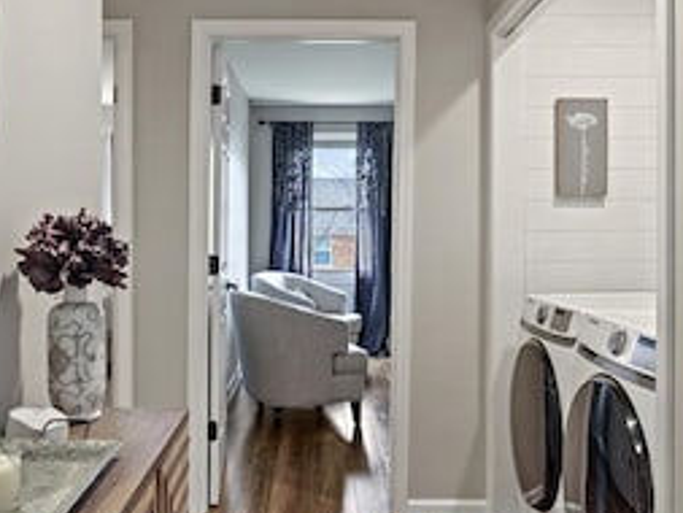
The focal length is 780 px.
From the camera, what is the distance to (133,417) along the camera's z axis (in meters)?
1.73

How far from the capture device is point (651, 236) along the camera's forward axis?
10.8 ft

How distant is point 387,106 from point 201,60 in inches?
173

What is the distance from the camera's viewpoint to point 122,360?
10.7 ft

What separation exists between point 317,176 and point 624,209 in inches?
188

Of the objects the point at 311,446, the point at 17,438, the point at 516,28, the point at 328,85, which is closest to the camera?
the point at 17,438

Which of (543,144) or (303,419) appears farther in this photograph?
(303,419)

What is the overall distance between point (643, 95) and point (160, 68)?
206 cm

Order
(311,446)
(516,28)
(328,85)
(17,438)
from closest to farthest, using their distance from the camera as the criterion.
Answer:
(17,438), (516,28), (311,446), (328,85)

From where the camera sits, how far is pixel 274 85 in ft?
21.7

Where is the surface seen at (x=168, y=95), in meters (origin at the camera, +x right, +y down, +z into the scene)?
(-0.75, -0.70, 3.35)

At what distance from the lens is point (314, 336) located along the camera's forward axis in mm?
4722

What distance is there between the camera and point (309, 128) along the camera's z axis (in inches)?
300

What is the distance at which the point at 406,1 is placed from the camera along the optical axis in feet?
11.1

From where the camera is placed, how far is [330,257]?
7911 mm

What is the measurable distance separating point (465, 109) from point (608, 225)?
2.58ft

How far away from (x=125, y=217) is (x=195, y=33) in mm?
849

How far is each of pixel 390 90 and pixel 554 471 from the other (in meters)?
4.63

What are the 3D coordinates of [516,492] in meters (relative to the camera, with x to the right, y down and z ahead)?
(0.73, 0.98, 3.25)

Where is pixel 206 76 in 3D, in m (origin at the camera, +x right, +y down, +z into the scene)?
(-0.59, -0.78, 3.36)

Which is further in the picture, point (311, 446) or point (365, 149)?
point (365, 149)

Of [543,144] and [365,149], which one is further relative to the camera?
[365,149]

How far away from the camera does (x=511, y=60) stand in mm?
3285
